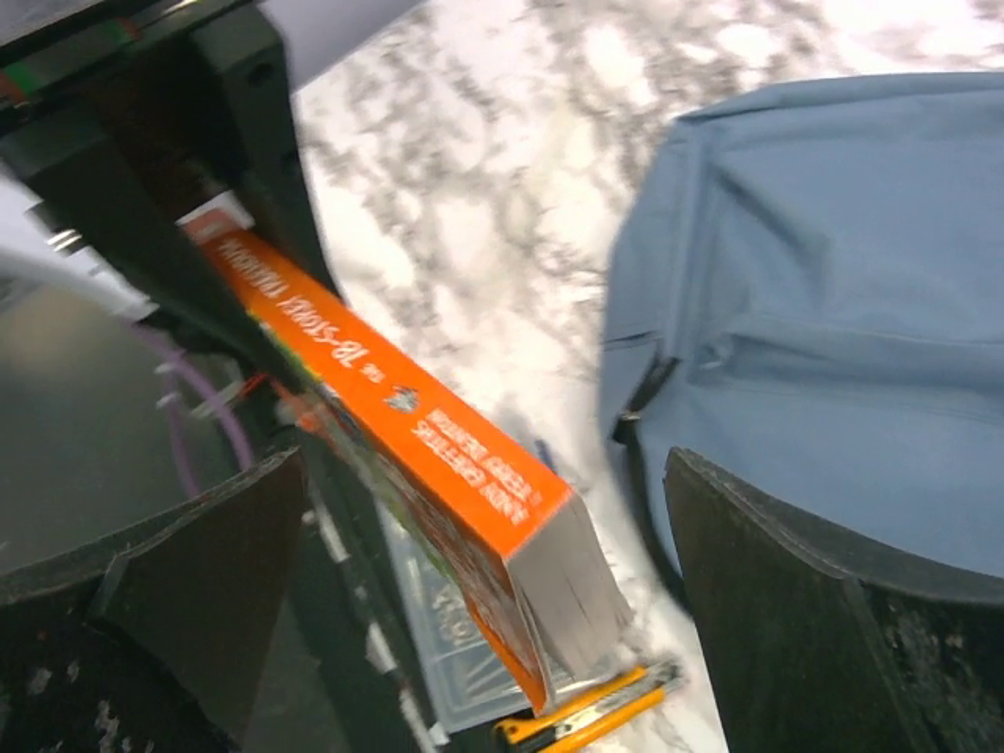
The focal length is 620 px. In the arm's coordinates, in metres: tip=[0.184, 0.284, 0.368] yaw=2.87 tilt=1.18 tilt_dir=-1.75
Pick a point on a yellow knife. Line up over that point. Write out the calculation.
Yellow knife: pixel (589, 706)
Spot straight below the gripper: (482, 461)
Offset right in the image ≈ -0.014 m (as if seen from straight overhead; perspective puts the point's pixel right of the landing spot)
Offset up in the image ≈ -0.121 m
Image right, in the arm's axes = (cos(yaw), sin(yaw)) = (cos(2.87), sin(2.87)) = (-0.963, 0.268)
Image up, in the arm's axes = (-sin(yaw), cos(yaw)) = (-0.268, -0.963)
Move = offset right × image right + offset up × image up = -0.014 × (-0.963, 0.268) + (-0.121) × (-0.268, -0.963) = (0.046, 0.113) m
Target = tip + move = (0.184, 0.284) + (0.046, 0.113) = (0.230, 0.397) m
Length of the move = √(0.046² + 0.113²) = 0.122 m
Already lined up (within 0.02 m)? 0.122 ≥ 0.02, so no
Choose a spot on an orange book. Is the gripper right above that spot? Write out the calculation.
Orange book: pixel (408, 416)
Spot straight below the gripper: (482, 461)
Offset right in the image ≈ -0.021 m
Offset up in the image ≈ 0.013 m
Image right, in the arm's axes = (cos(yaw), sin(yaw)) = (cos(2.87), sin(2.87)) = (-0.963, 0.268)
Image up, in the arm's axes = (-sin(yaw), cos(yaw)) = (-0.268, -0.963)
Move = offset right × image right + offset up × image up = -0.021 × (-0.963, 0.268) + 0.013 × (-0.268, -0.963) = (0.017, -0.018) m
Target = tip + move = (0.184, 0.284) + (0.017, -0.018) = (0.201, 0.266) m
Length of the move = √(0.017² + (-0.018)²) = 0.025 m
Lined up (within 0.02 m)? 0.025 ≥ 0.02, so no
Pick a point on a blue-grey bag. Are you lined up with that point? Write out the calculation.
Blue-grey bag: pixel (832, 298)
Spot straight below the gripper: (482, 461)
Offset right in the image ≈ 0.160 m
Offset up in the image ≈ 0.133 m
Image right, in the arm's axes = (cos(yaw), sin(yaw)) = (cos(2.87), sin(2.87)) = (-0.963, 0.268)
Image up, in the arm's axes = (-sin(yaw), cos(yaw)) = (-0.268, -0.963)
Move = offset right × image right + offset up × image up = 0.160 × (-0.963, 0.268) + 0.133 × (-0.268, -0.963) = (-0.190, -0.085) m
Target = tip + move = (0.184, 0.284) + (-0.190, -0.085) = (-0.006, 0.199) m
Length of the move = √((-0.190)² + (-0.085)²) = 0.208 m
Lined up (within 0.02 m)? 0.208 ≥ 0.02, so no
